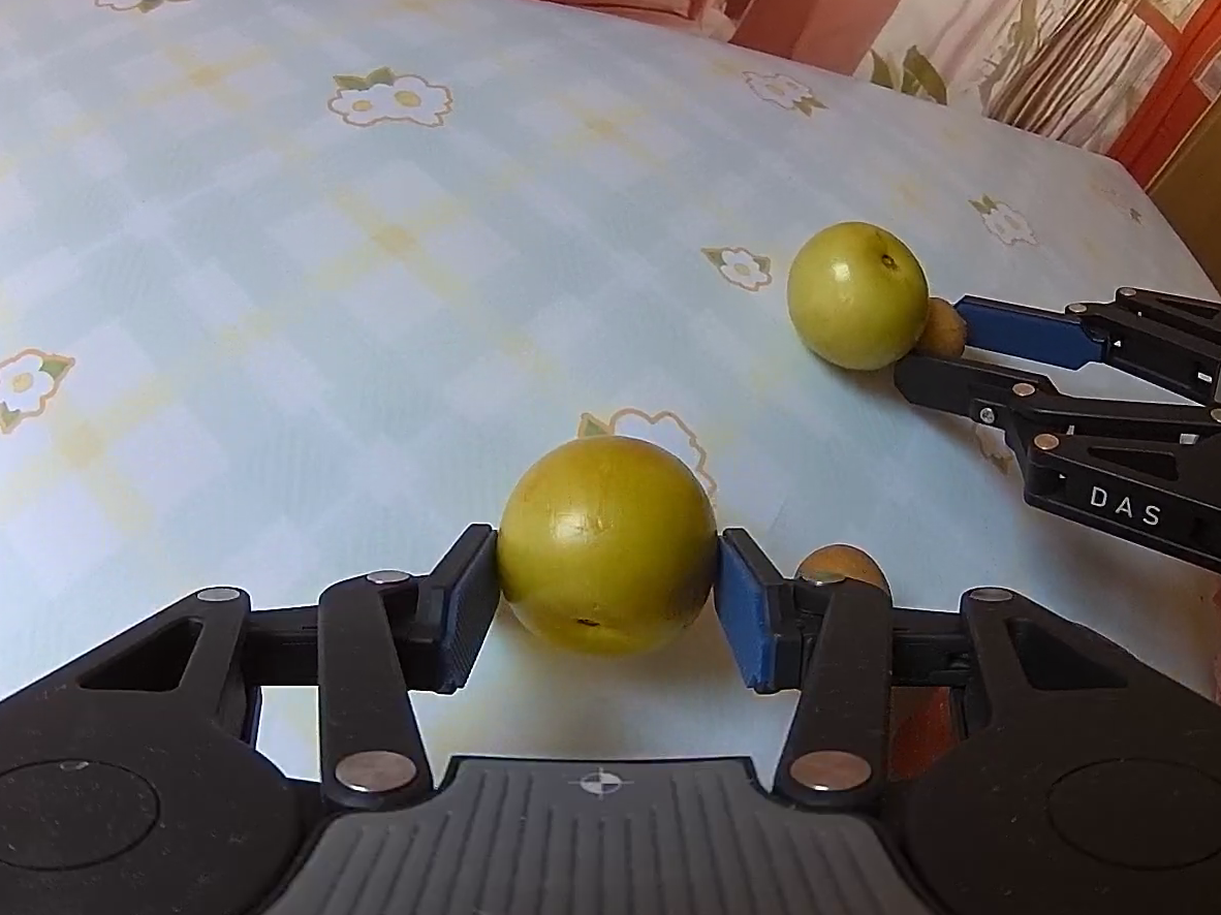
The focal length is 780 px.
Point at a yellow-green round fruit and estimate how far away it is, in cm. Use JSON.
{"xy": [608, 546], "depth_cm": 13.1}
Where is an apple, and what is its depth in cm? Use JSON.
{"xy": [858, 293], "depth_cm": 22.5}
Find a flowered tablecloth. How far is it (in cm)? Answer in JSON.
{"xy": [257, 242], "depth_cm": 20.7}
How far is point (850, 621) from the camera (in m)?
0.088
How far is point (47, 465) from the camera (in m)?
0.148
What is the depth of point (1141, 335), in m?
0.216
